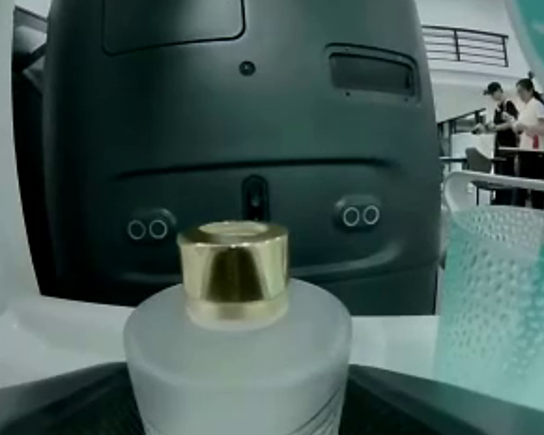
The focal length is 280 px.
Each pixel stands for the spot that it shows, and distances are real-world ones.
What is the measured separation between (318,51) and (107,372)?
1.061 feet

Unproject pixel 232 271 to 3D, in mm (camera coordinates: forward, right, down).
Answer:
(62, -9, 12)

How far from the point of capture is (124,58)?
0.254m

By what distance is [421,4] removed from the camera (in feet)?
15.813

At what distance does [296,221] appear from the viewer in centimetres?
30.2

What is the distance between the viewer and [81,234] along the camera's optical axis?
28.8cm

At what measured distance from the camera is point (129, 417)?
0.218 feet

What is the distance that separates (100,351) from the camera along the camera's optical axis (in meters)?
0.151

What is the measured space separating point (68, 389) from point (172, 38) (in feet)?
1.020

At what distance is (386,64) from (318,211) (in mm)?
191

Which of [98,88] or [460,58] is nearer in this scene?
[98,88]

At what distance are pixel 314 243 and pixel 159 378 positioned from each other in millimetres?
262

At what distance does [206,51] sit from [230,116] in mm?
73

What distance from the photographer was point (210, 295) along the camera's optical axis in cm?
6.4

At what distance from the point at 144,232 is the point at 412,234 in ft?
1.038

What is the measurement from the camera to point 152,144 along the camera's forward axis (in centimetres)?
27.1

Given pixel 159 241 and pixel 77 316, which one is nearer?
pixel 77 316

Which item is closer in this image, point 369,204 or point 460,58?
point 369,204

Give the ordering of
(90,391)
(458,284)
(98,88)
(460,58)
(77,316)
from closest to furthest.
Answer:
(90,391) → (458,284) → (77,316) → (98,88) → (460,58)

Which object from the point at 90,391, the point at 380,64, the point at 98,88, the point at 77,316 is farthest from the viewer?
the point at 380,64

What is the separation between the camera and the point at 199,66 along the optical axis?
262 millimetres

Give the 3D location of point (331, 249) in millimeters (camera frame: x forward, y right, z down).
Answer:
(314, 68, 35)

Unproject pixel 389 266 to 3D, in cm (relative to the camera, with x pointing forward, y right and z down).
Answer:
(33.3, 14.5, 5.9)
